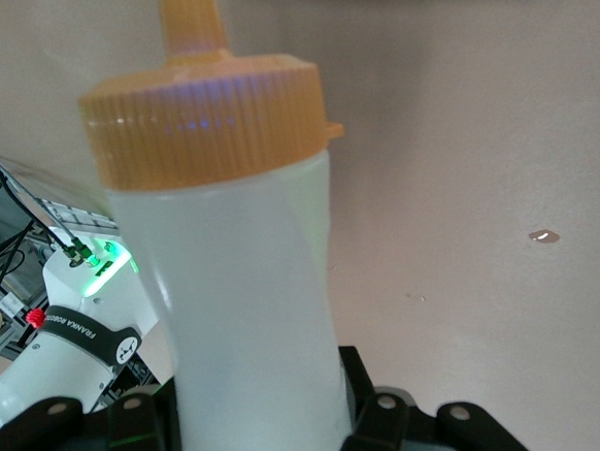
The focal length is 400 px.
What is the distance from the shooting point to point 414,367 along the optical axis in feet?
1.767

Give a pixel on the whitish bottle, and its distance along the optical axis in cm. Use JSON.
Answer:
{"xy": [234, 280], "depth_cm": 8.2}

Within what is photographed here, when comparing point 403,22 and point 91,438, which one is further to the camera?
point 403,22

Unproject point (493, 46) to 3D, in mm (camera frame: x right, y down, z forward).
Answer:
(115, -107, 232)

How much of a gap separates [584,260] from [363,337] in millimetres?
288

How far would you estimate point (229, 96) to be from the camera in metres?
0.068

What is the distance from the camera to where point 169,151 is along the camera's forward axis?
0.069m

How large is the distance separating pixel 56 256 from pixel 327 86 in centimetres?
49.8

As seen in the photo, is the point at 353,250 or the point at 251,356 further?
the point at 353,250

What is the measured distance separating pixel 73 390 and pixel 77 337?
0.200 ft

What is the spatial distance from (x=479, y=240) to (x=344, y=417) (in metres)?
0.270

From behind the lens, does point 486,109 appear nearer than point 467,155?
Yes

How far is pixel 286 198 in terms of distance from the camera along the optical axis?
0.080 metres

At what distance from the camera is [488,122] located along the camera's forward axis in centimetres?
26.6

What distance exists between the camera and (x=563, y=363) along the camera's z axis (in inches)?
16.31

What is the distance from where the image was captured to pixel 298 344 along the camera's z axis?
3.76 inches

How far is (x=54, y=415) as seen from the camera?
108mm

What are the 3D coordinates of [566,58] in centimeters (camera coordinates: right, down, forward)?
(15.3, -9.6, 22.3)
